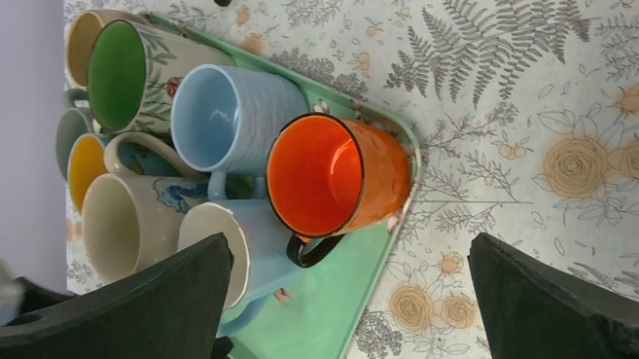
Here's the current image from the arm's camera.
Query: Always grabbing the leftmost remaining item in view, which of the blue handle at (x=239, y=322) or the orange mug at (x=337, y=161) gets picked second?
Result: the orange mug
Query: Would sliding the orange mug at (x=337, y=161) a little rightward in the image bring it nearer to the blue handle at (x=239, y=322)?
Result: no
